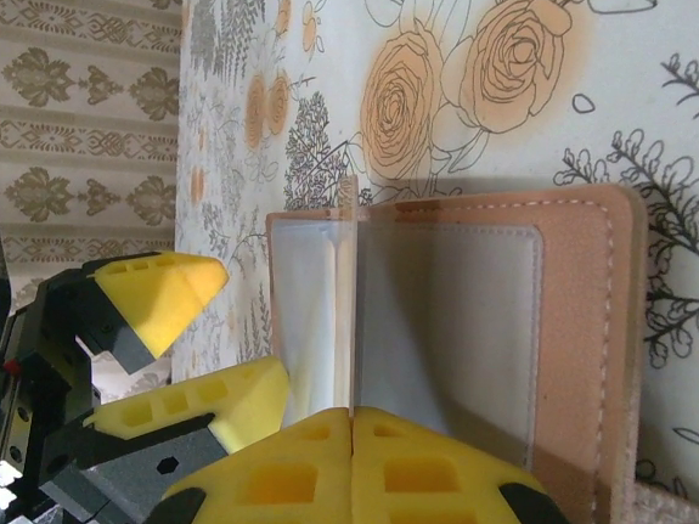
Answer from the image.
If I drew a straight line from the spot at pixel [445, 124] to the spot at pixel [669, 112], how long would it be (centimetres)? 5.0 centimetres
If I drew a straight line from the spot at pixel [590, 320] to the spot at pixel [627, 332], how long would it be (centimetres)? 0.6 centimetres
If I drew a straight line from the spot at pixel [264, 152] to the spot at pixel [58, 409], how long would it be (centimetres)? 14.3 centimetres
